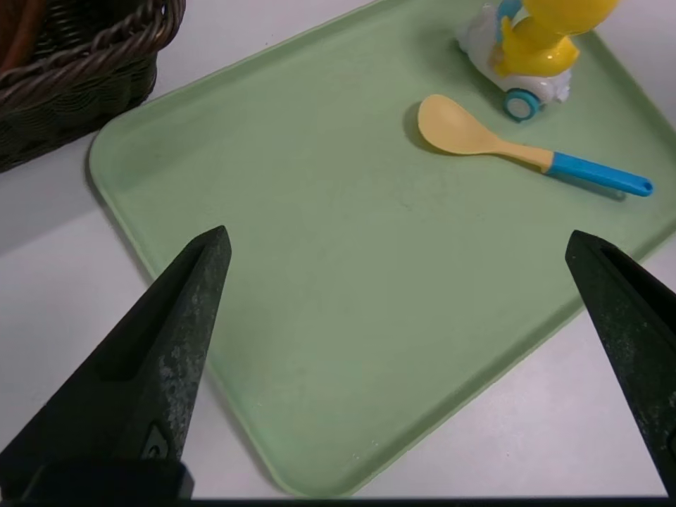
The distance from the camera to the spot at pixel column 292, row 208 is three hundred two millimetres.
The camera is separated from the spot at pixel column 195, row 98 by three hundred twelve millimetres.
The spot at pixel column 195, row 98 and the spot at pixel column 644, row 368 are three hundred four millimetres apart.
